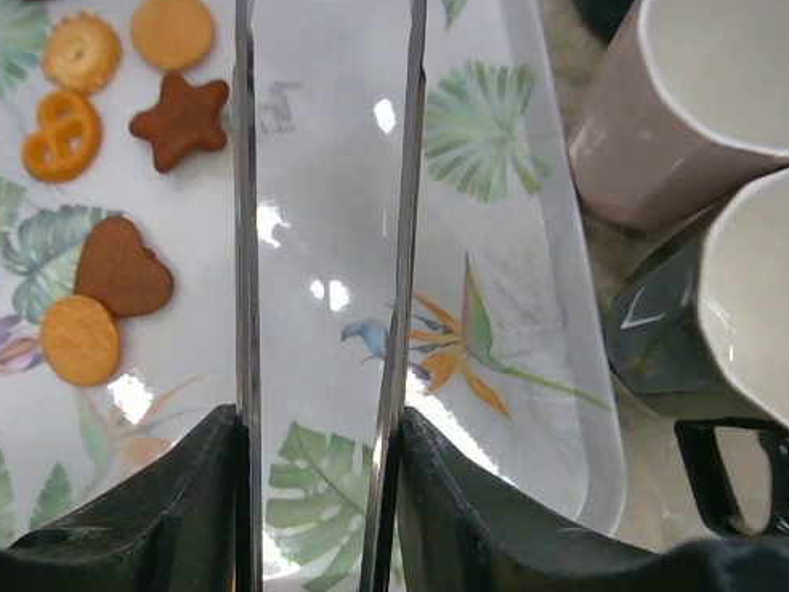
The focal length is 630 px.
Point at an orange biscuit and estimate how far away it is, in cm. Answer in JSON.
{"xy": [172, 23], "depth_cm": 31.4}
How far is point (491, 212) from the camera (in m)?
0.29
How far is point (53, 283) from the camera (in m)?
0.31
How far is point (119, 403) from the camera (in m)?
0.30
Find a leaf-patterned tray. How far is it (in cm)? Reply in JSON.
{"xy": [510, 374], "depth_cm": 28.6}
